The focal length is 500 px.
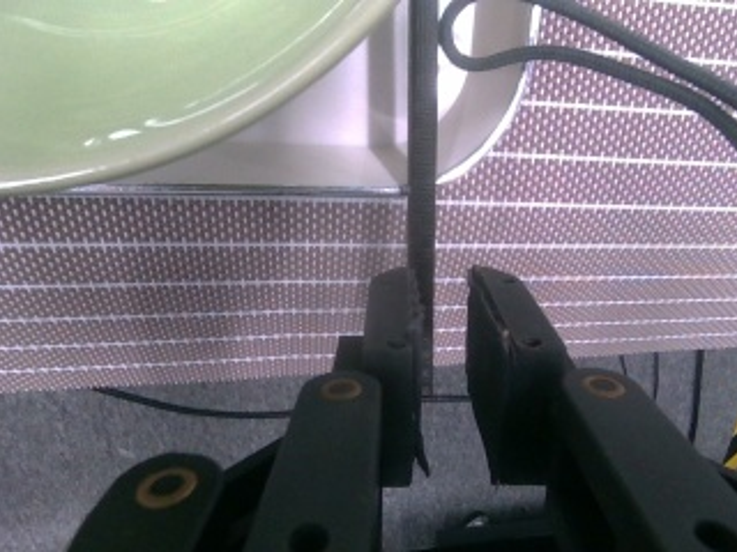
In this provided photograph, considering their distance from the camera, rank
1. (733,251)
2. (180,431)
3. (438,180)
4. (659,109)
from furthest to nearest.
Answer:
1. (180,431)
2. (733,251)
3. (659,109)
4. (438,180)

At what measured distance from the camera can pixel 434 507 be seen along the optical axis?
1.027 m

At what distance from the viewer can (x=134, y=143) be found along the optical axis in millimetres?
53

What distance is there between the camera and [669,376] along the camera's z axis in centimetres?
99.7

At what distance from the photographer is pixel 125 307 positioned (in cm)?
14.1

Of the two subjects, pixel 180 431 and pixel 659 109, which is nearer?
pixel 659 109

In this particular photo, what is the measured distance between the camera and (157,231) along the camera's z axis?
4.96 inches

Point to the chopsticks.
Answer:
(422,148)

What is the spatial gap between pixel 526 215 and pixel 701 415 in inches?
46.65

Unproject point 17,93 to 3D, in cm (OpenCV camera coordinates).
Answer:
(-4.7, -2.5, 6.9)

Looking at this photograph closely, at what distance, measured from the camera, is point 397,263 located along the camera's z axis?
0.140m

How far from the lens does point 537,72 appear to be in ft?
0.390

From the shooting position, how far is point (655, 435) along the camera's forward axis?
5.7 cm

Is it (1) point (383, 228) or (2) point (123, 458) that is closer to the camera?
(1) point (383, 228)

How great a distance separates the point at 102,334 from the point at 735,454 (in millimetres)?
1381

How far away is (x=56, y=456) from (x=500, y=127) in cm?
99.6

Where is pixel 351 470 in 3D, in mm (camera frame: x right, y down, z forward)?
(-2, 22, 55)

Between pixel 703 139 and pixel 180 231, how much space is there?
0.457 ft
